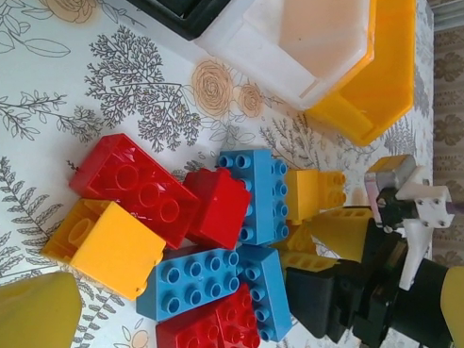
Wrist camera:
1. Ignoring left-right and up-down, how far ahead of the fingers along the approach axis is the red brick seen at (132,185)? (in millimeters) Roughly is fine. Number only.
89
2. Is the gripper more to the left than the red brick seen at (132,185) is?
No.
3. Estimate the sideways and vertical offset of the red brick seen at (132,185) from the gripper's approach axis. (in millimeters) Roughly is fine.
63 to the left, 23 down
